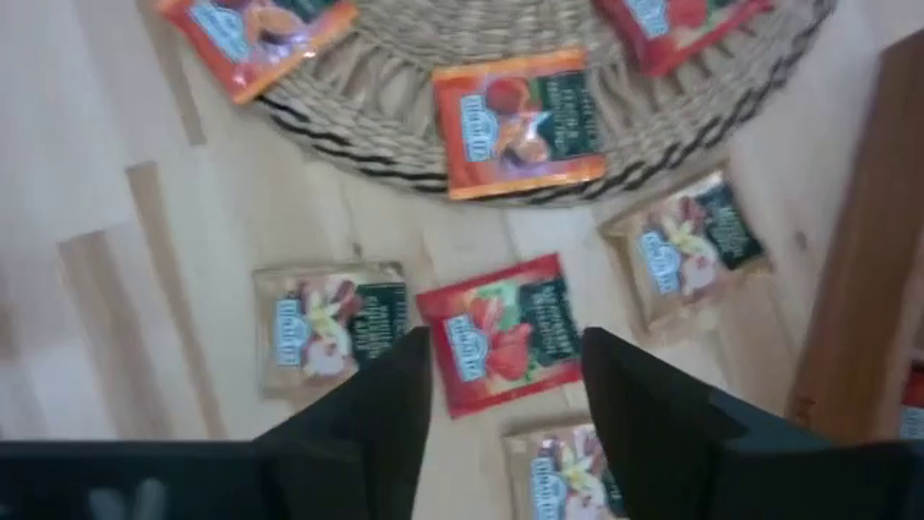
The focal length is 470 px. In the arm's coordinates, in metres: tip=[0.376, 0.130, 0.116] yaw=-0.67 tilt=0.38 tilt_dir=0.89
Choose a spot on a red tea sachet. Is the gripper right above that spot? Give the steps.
Red tea sachet: pixel (497, 335)
Going straight down, the gripper lands at: (483, 303)
Error right in the image: about 0.007 m
Error up in the image: about -0.016 m
Image right, in the arm's axes = (cos(yaw), sin(yaw)) = (cos(-0.67), sin(-0.67)) = (0.784, -0.621)
Image up, in the arm's axes = (-sin(yaw), cos(yaw)) = (0.621, 0.784)
Move = error right * image right + error up * image up = 0.007 * (0.784, -0.621) + (-0.016) * (0.621, 0.784) = (-0.004, -0.017) m
Target = tip + move = (0.376, 0.130) + (-0.004, -0.017) = (0.372, 0.113) m
Distance to move = sqrt((-0.004)^2 + (-0.017)^2) = 0.017 m
Lined up (within 0.02 m)? 0.017 < 0.02, so yes
